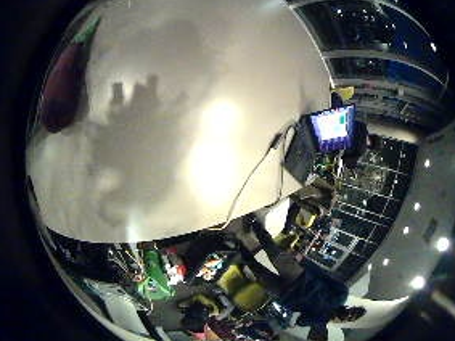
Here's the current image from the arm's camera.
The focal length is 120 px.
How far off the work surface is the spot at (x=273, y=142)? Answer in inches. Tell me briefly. It's 0.0 inches up.
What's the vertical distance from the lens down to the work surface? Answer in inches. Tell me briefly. The camera is at 9.0 inches.
